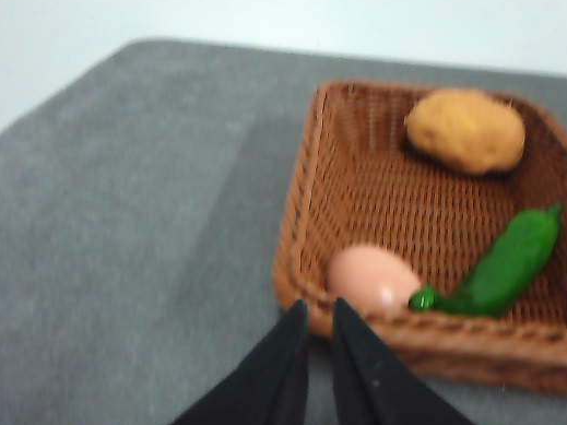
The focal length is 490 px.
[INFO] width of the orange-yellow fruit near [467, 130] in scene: 3.6 in
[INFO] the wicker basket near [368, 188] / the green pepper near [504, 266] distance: 5.5 in
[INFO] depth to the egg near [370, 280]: 9.6 in
